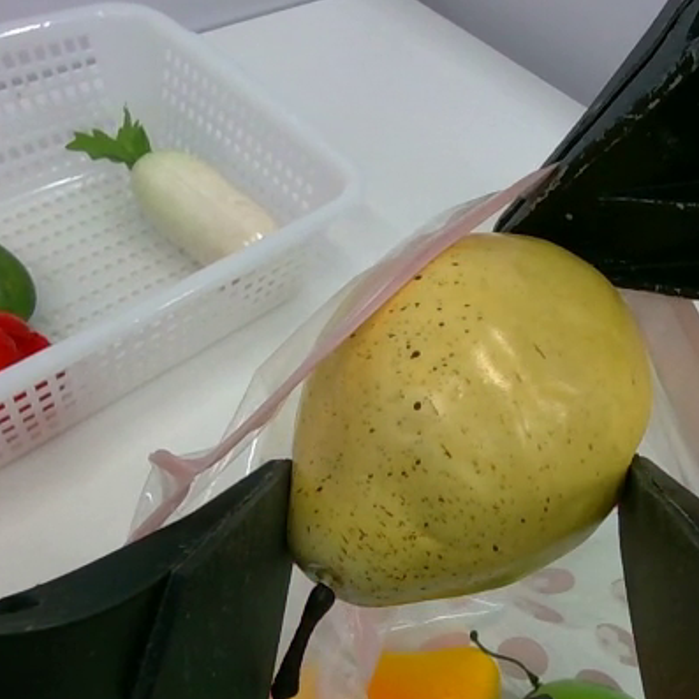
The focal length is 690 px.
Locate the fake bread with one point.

The camera can't see the fake bread from here.

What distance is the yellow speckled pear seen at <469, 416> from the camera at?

~0.118 m

